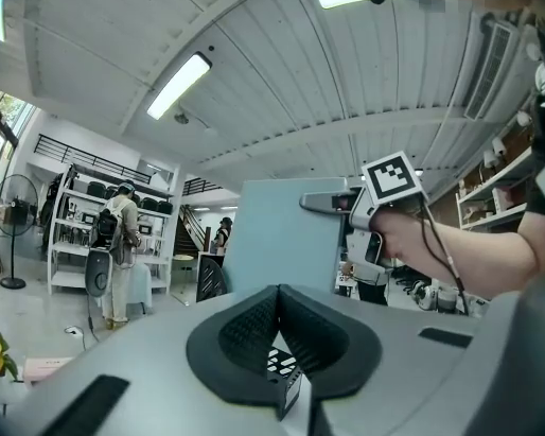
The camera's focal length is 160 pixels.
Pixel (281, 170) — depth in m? 3.71 metres
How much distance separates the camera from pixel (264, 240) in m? 0.30 metres
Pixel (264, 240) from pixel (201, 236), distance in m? 5.68 metres
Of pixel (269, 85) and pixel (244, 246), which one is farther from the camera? pixel (269, 85)
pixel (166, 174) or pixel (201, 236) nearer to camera pixel (201, 236)
